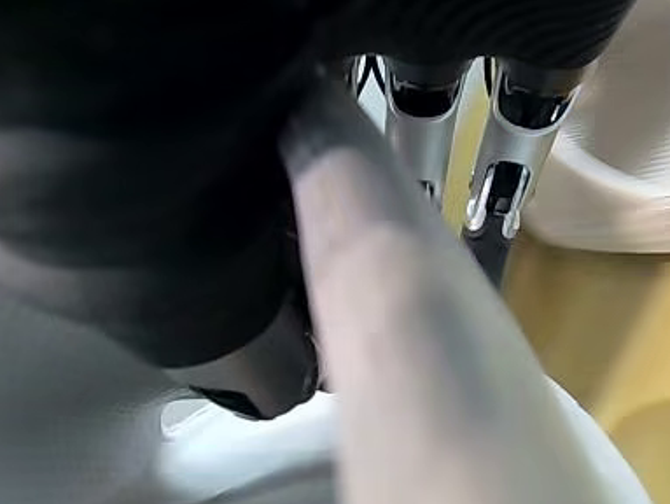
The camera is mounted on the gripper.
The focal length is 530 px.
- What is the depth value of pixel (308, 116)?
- 6.7 cm
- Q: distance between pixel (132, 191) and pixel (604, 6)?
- 5.8 cm
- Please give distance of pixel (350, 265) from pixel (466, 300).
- 1.4 cm
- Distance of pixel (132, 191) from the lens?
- 5.2 cm
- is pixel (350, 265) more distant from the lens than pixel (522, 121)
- No
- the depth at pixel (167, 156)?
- 5.1 cm
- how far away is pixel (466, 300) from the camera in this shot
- 5.9 cm
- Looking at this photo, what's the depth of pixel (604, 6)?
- 6.3 cm
